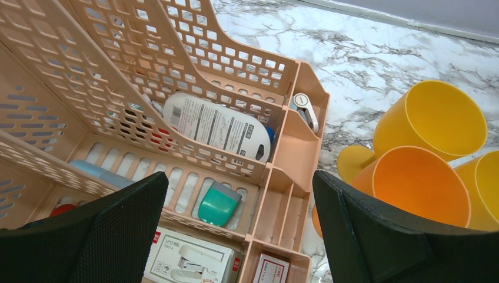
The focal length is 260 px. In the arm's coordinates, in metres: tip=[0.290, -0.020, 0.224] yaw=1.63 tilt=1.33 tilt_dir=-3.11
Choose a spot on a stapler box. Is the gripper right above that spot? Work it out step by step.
Stapler box: pixel (188, 259)
Spot straight below the gripper: (227, 228)
Gap right in the picture: about -0.041 m
Gap up in the picture: about -0.040 m
Picture right, in the arm's axes = (cos(yaw), sin(yaw)) = (cos(1.63), sin(1.63)) = (-0.059, 0.998)
Picture up, in the arm's axes = (-sin(yaw), cos(yaw)) = (-0.998, -0.059)
Move = gap right * picture right + gap up * picture up = -0.041 * (-0.059, 0.998) + (-0.040) * (-0.998, -0.059) = (0.042, -0.039) m
Goal = tip + move = (0.290, -0.020) + (0.042, -0.039) = (0.332, -0.059) m
Length of the move = sqrt(0.042^2 + (-0.039)^2) = 0.057 m
Lined up (within 0.02 m)? 0.057 >= 0.02, so no
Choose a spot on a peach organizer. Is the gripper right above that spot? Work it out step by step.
Peach organizer: pixel (94, 53)
Spot straight below the gripper: (227, 228)
Gap right in the picture: about -0.109 m
Gap up in the picture: about 0.095 m
Picture right, in the arm's axes = (cos(yaw), sin(yaw)) = (cos(1.63), sin(1.63)) = (-0.059, 0.998)
Picture up, in the arm's axes = (-sin(yaw), cos(yaw)) = (-0.998, -0.059)
Move = gap right * picture right + gap up * picture up = -0.109 * (-0.059, 0.998) + 0.095 * (-0.998, -0.059) = (-0.088, -0.114) m
Goal = tip + move = (0.290, -0.020) + (-0.088, -0.114) = (0.202, -0.134) m
Length of the move = sqrt((-0.088)^2 + (-0.114)^2) = 0.144 m
Lined up (within 0.02 m)? 0.144 >= 0.02, so no
